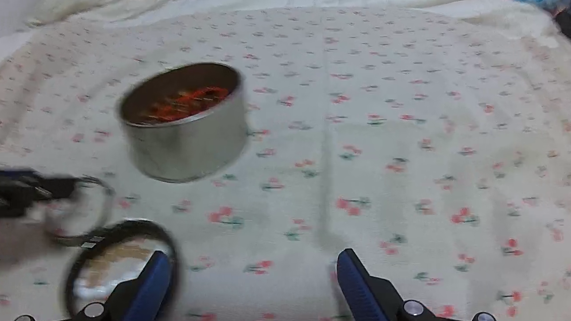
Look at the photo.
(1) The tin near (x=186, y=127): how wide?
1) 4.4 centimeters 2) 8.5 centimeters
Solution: 2
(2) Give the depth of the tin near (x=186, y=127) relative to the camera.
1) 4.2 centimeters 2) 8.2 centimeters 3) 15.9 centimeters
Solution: 3
